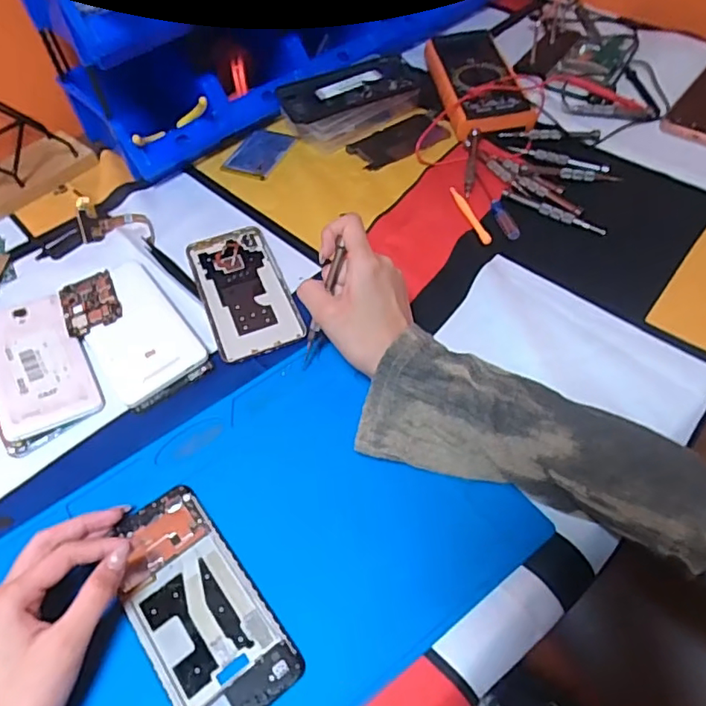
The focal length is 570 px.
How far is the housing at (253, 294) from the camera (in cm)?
51.6
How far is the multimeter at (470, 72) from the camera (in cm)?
65.7
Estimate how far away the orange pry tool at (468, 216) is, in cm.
54.8
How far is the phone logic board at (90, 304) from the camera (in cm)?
50.5
